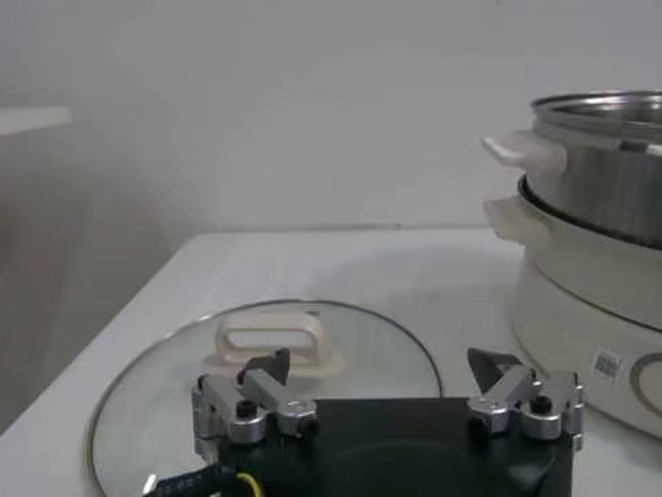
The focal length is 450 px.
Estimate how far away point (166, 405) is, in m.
0.369
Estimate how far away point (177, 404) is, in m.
0.370
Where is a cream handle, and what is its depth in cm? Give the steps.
Position in the image: (522, 150)
Edges: (486, 149), (564, 152)
Apparent size = sqrt((564 - 486)**2 + (152 - 149)**2) = 78 px
Real size ~ 5.7 cm
Depth = focal length * real size / apparent size = 450 * 5.7 / 78 = 32.9 cm
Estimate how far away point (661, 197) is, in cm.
26.1
